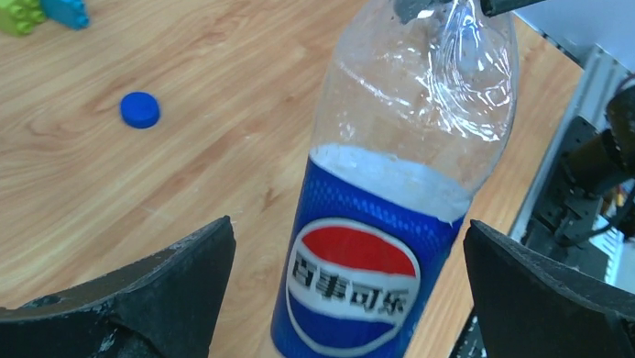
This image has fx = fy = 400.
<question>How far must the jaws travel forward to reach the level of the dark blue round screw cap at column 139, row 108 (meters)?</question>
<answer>0.169 meters</answer>
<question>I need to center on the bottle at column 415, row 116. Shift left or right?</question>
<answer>right</answer>
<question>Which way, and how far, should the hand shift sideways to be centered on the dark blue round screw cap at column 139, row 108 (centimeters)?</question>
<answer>17.5 centimeters to the left</answer>
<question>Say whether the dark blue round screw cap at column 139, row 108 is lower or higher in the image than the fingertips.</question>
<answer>higher</answer>
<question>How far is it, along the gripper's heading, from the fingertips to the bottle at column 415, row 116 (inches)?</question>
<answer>0.4 inches</answer>
